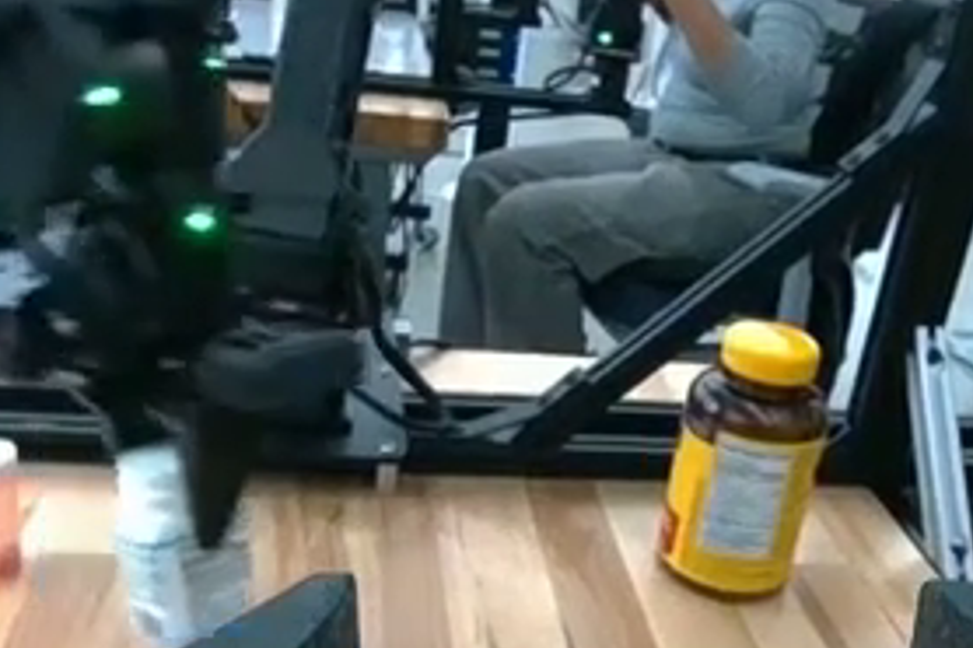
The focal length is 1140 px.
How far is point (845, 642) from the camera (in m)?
0.57
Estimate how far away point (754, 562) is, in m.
0.58
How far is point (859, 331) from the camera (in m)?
0.72
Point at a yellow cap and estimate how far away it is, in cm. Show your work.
Pixel: (771, 355)
Edges: (722, 345), (818, 361)
Size in pixels = sqrt((818 - 722)^2 + (361 - 345)^2) = 97 px
Actual size ≈ 4.7 cm
Depth = focal length * actual size / size in pixels = 1140 * 4.7 / 97 = 55.2 cm
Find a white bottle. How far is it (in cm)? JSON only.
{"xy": [211, 590], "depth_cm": 44.1}
